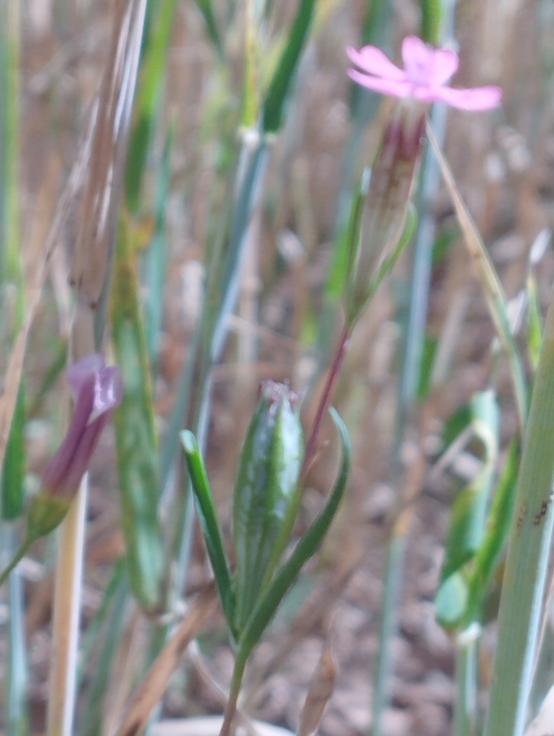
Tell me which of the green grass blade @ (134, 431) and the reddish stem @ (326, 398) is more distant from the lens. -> The green grass blade.
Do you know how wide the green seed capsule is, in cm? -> 0.4 cm.
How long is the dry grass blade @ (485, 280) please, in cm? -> 2.5 cm.
